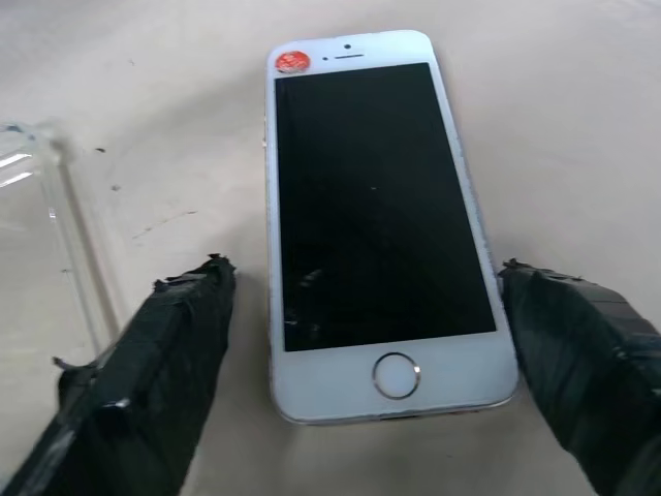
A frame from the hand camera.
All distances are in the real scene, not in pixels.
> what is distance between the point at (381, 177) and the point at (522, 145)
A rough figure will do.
My estimate is 42 mm.
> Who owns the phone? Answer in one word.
Unknown
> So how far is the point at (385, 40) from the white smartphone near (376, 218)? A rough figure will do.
I get 67 mm.
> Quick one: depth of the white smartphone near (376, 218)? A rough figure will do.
About 103 mm.
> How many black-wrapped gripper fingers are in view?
Two fingers
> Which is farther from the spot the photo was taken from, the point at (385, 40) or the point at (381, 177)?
The point at (385, 40) sits farther back.
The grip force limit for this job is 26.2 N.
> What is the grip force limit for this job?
The grip force limit is 26.2 N.
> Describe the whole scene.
A white smartphone with a dark screen lies face up on a pale surface, with a small red sticker in its upper left corner. Gripper fingers wrapped in black material reach in from the bottom of the view. Part of a clear plastic object is visible at the left edge.
